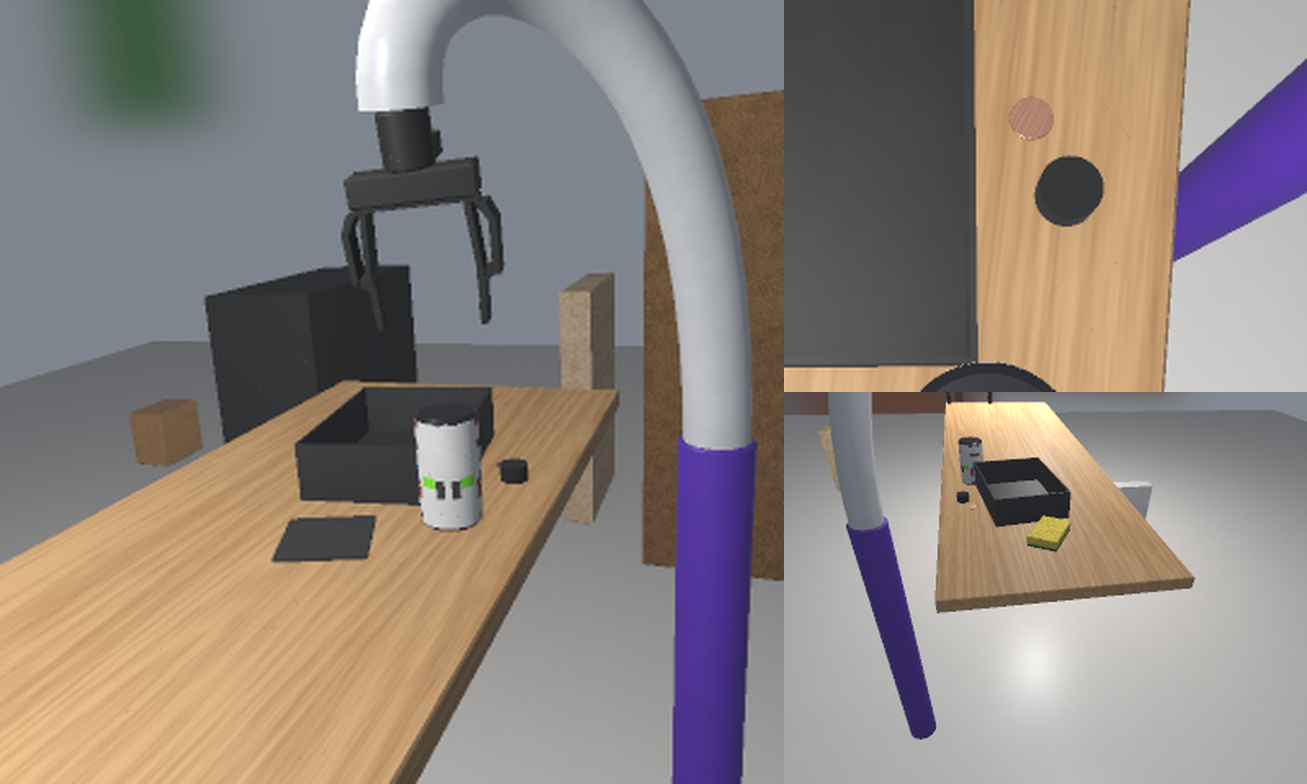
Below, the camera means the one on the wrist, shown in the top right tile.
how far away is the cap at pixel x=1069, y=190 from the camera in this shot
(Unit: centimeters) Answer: 36.9 centimeters from the camera.
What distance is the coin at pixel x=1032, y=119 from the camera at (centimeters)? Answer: 39.6 centimeters.
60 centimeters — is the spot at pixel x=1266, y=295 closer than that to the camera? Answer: no
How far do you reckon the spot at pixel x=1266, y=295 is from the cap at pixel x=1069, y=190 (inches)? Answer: roughly 37.1 inches
